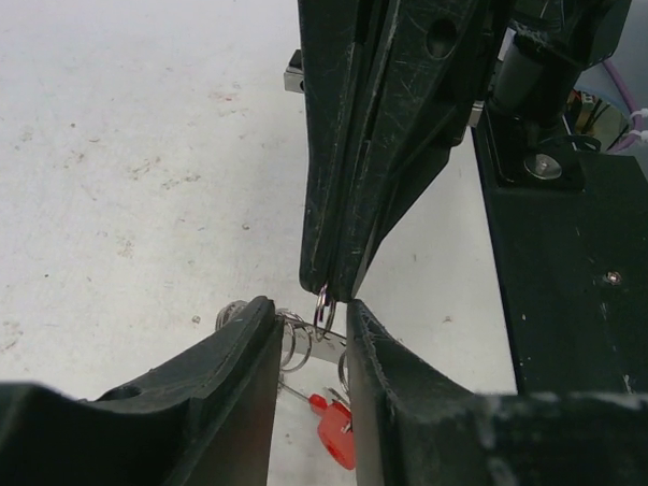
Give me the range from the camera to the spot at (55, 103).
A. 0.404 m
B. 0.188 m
A. 0.404 m

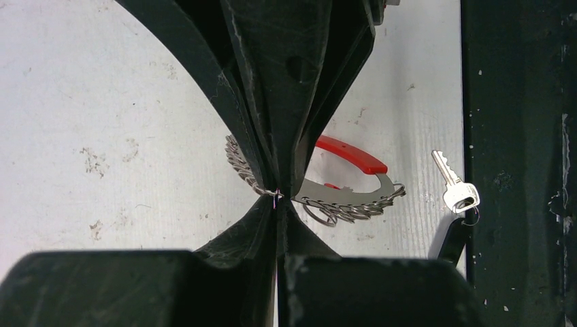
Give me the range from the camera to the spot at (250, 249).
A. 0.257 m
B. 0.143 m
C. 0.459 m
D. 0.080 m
D. 0.080 m

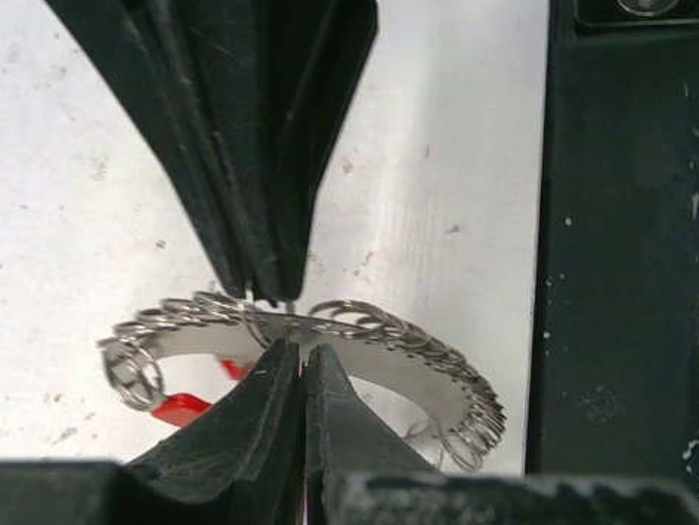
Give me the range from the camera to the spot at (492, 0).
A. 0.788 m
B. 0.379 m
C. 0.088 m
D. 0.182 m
B. 0.379 m

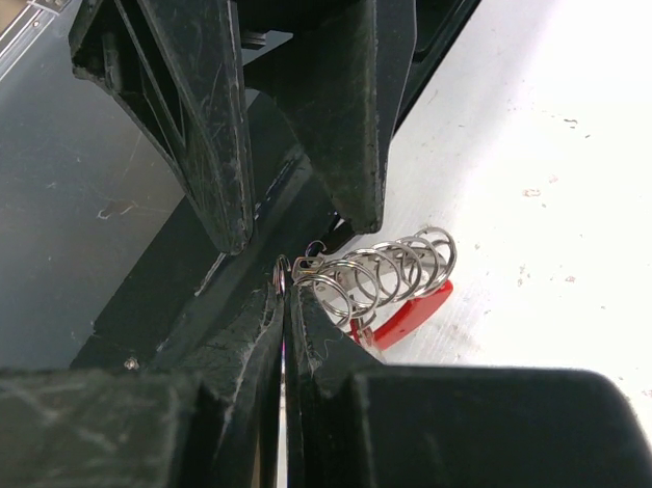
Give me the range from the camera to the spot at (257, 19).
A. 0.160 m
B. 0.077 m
A. 0.160 m

